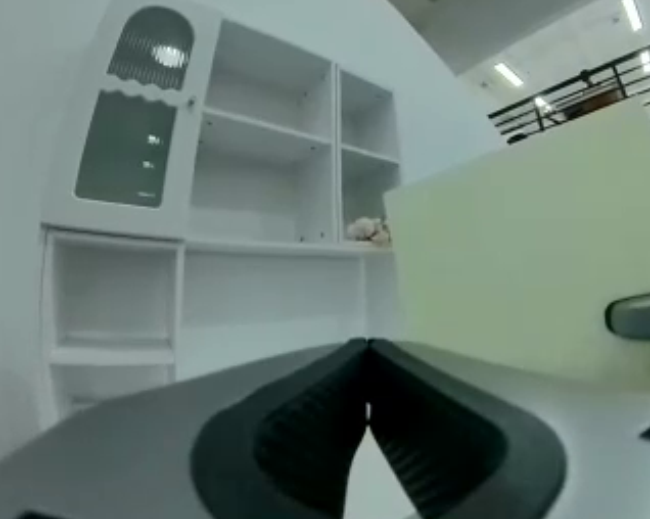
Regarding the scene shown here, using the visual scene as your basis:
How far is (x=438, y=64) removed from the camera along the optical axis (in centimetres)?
169.3

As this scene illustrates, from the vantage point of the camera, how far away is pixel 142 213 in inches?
23.69

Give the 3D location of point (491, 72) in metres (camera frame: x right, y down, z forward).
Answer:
(3.271, -3.571, 4.758)

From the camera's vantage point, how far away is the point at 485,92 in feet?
16.377

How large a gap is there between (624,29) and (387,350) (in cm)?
739.9

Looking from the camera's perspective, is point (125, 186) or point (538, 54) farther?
point (538, 54)

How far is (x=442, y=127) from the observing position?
1626 millimetres

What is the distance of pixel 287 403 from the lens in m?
0.080

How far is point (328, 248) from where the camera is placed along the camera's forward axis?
33.57 inches

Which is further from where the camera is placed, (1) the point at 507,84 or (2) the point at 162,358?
(1) the point at 507,84

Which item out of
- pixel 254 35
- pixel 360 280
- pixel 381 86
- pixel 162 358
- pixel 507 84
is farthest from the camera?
pixel 507 84

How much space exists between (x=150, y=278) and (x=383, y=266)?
75.6cm

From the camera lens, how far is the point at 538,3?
318.2 centimetres

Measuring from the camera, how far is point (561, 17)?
3.258 metres

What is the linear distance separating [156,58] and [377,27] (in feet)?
4.383

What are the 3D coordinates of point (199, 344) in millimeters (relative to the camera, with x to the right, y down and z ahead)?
(-363, 253, 896)

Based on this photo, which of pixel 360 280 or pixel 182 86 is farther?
pixel 360 280

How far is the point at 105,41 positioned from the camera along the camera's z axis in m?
0.534

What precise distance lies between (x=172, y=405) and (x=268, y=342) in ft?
3.178

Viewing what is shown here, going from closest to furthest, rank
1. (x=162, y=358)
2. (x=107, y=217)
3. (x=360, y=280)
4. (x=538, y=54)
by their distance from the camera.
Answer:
(x=107, y=217) → (x=162, y=358) → (x=360, y=280) → (x=538, y=54)

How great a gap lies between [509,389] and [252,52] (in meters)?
1.062

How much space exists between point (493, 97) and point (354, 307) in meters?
6.140

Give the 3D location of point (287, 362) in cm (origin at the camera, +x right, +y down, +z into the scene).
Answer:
(-1.2, 3.4, 10.2)
